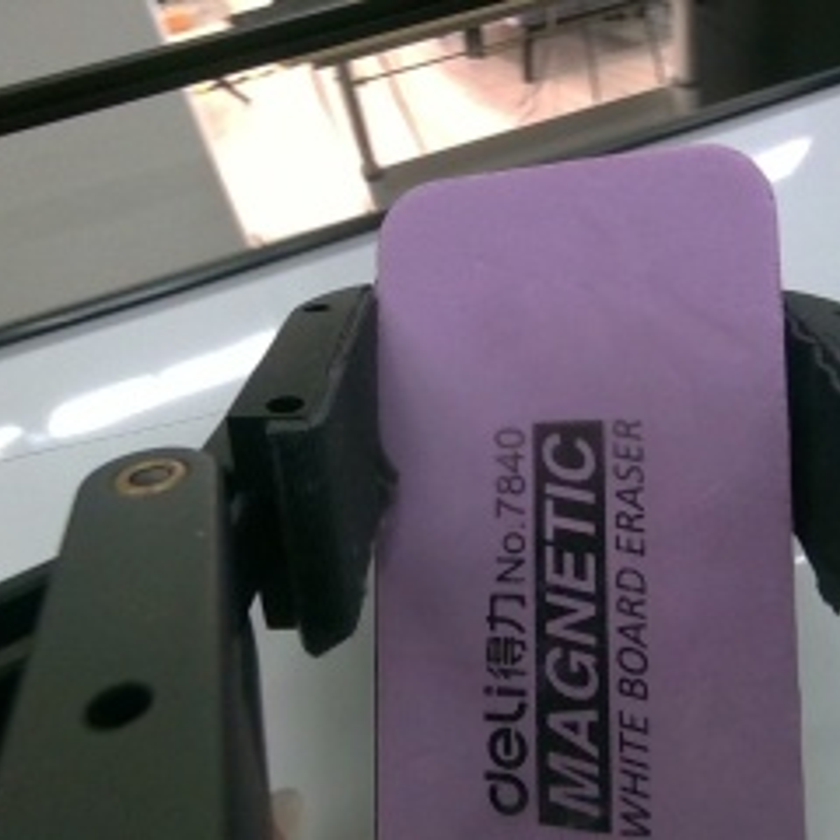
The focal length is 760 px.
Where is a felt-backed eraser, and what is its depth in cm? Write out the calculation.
Position in the image: (589, 652)
Edges: (392, 498), (787, 492)
Apparent span = sqrt((787 - 392)^2 + (498 - 492)^2) = 395 px
Physical span ≈ 5.1 cm
Distance = focal length * physical span / apparent span = 760 * 5.1 / 395 = 9.8 cm
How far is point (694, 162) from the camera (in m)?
0.098
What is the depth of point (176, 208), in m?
1.446
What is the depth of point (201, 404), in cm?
11.8
